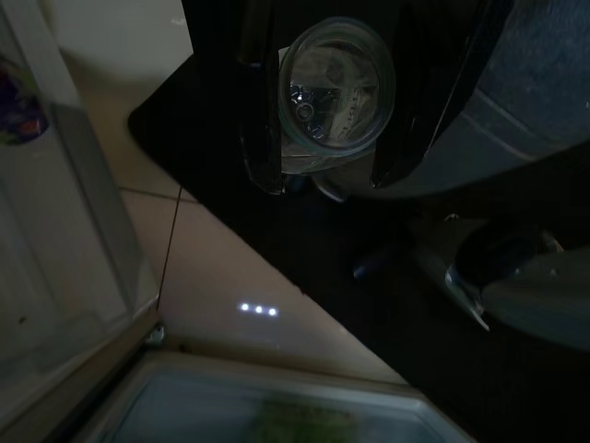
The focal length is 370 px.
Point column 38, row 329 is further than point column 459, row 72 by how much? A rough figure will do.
24 cm
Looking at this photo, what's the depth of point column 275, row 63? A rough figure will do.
7 cm
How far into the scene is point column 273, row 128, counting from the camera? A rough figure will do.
8 cm
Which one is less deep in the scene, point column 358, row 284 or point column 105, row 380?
Point column 105, row 380
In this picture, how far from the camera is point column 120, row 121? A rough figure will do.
67 cm
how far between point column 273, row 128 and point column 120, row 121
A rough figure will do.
69 cm
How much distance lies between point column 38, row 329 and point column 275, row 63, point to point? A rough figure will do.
34 cm
